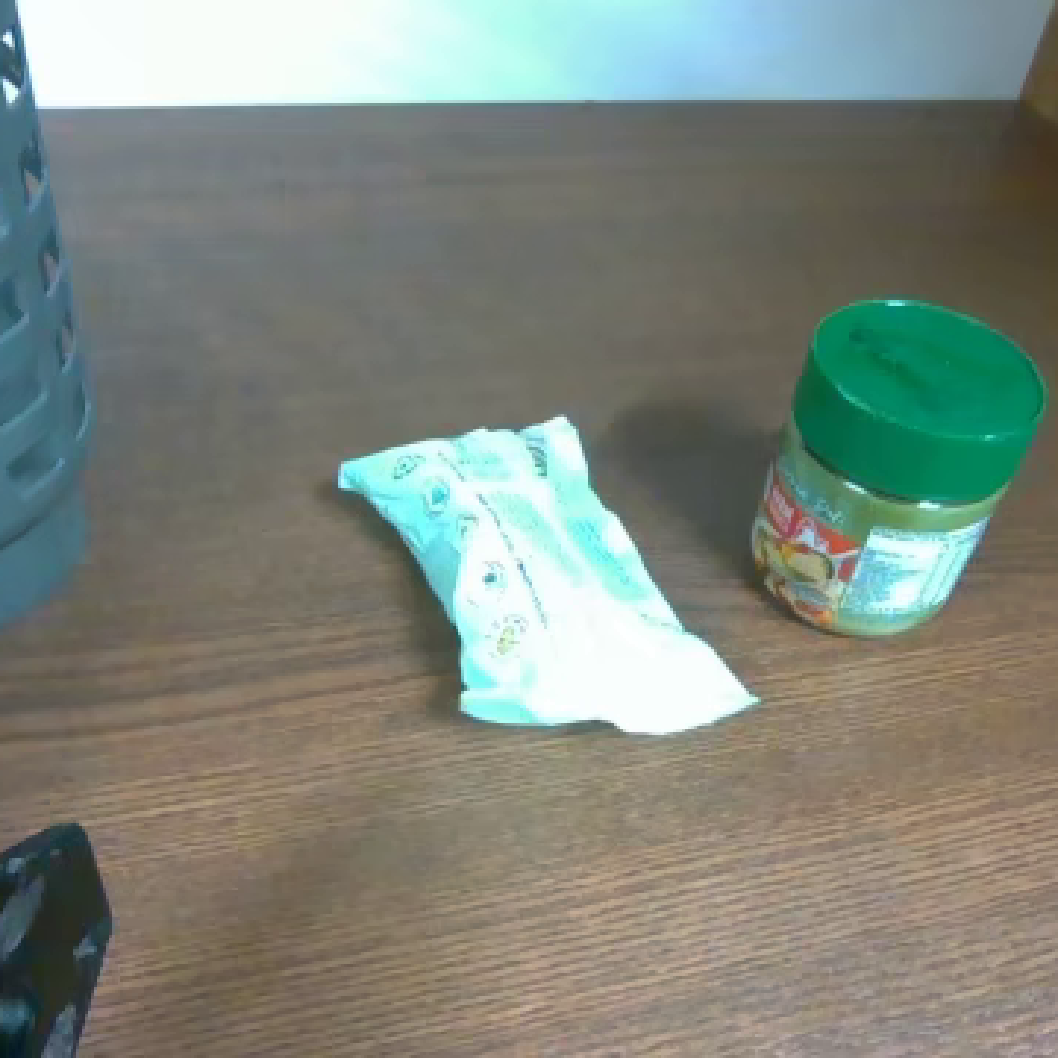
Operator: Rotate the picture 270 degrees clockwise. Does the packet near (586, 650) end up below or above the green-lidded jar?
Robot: Below.
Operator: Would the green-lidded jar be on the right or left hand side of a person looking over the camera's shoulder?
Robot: Right.
